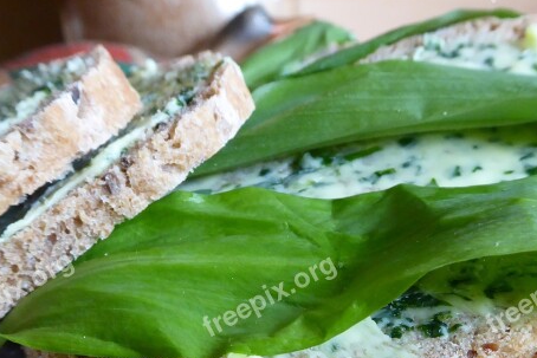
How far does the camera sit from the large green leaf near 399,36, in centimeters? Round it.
roughly 33cm
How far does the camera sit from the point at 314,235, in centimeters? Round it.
roughly 24cm
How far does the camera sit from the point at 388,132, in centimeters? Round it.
roughly 27cm
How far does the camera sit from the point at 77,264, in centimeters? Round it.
roughly 25cm
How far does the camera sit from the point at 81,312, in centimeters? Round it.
roughly 24cm
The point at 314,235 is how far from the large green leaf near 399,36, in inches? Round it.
roughly 5in
